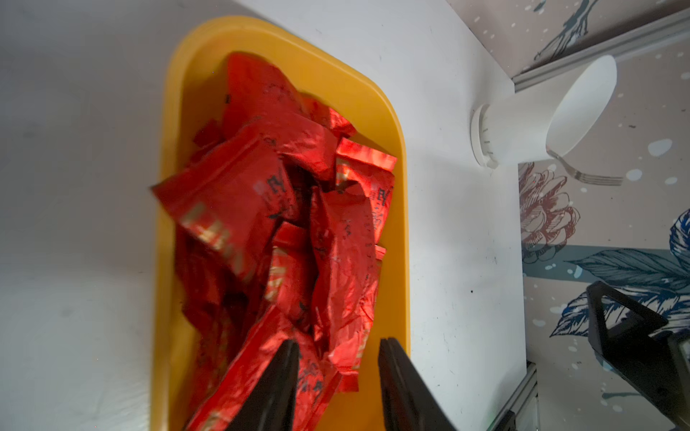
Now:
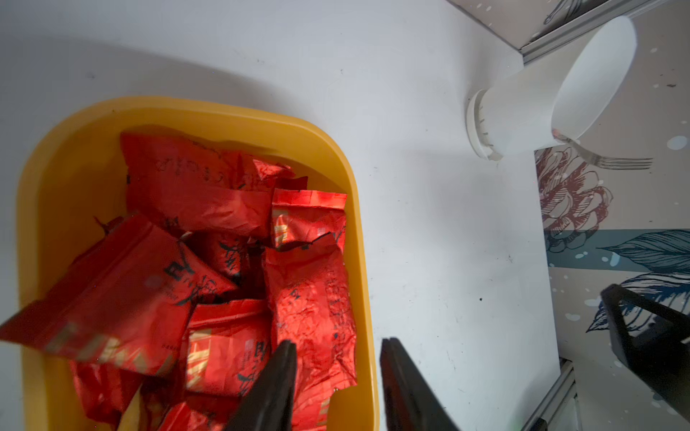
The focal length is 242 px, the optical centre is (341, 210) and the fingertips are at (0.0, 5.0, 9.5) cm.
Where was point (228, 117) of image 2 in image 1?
[318, 63]
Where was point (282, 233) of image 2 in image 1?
[342, 181]
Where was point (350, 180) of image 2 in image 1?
[401, 145]
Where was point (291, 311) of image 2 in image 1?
[344, 245]
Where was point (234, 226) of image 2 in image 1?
[312, 161]
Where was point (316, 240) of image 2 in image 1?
[369, 193]
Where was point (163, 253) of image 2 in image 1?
[268, 164]
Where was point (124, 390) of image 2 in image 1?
[218, 288]
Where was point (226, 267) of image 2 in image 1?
[296, 201]
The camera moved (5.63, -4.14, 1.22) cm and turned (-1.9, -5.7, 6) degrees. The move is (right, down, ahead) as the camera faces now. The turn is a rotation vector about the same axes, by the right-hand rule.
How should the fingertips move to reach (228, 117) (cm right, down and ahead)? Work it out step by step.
Same point in image 1: (318, 63)
Lens distortion: small
Corrected for the turn = (318, 63) rotated by (1.9, 5.7, -6) degrees = (326, 55)
Disparity in x = 326 − 228 = 98 px
Pixels from centre = 326 − 341 = -15 px
Depth = (focal length × move right − pixels from centre × move ahead) / disparity = (242 × 5.63 − (-15) × 1.22) / 98 = (1362.46 − (-18.3)) / 98 = 1380.76 / 98 = 14.1 cm
Right of the camera ≈ -6.6 cm
Down from the camera ≈ -5.1 cm
From the fingertips = (right, down, depth) − fingertips = (-6.6, -5.1, 14.1) − (0.0, 5.0, 9.5) = (-6.6, -10.1, 4.6) cm
Between the fingers? no
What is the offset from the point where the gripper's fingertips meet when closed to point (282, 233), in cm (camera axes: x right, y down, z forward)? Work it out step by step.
Same point in image 1: (342, 181)
Lens distortion: small
Corrected for the turn = (342, 181) rotated by (1.9, 5.7, -6) degrees = (363, 171)
Disparity in x = 363 − 282 = 81 px
Pixels from centre = 363 − 341 = 22 px
Depth = (focal length × move right − pixels from centre × move ahead) / disparity = (242 × 5.63 − 22 × 1.22) / 81 = (1362.46 − 26.84) / 81 = 1335.62 / 81 = 16.5 cm
Right of the camera ≈ -4.0 cm
Down from the camera ≈ 1.4 cm
From the fingertips = (right, down, depth) − fingertips = (-4.0, 1.4, 16.5) − (0.0, 5.0, 9.5) = (-4.0, -3.6, 7.0) cm
Between the fingers? no
